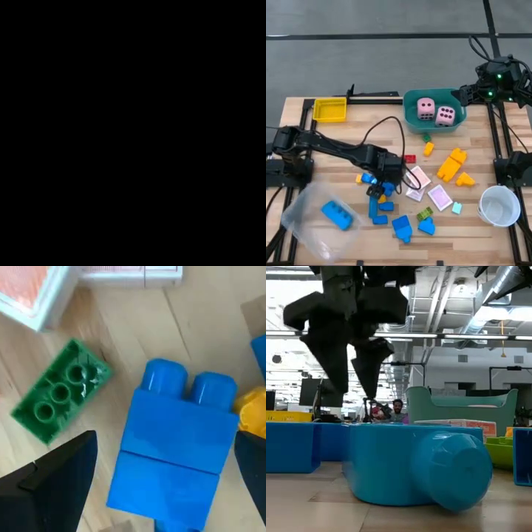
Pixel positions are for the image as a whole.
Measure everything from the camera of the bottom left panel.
Query: Report the distance the green block located at [60, 391] lies ahead of the fingertips along the gripper's heading.
(1) 3.2 inches (2) 1.2 inches (3) 0.7 inches (4) 1.9 inches
Result: (4) 1.9 inches
Query: State the up/down offset of the blue two-stud block located at [171, 443] from the gripper's pointing line in the gripper's frame. Measure in inches.
Result: Down 0.6 inches
Query: Is the green block located at [60, 391] located on the left relative to the gripper in this image?
(1) Yes (2) No
Result: (1) Yes
Query: What's the camera depth reading for the blue two-stud block located at [171, 443]?
(1) 8.3 inches (2) 5.5 inches
Result: (2) 5.5 inches
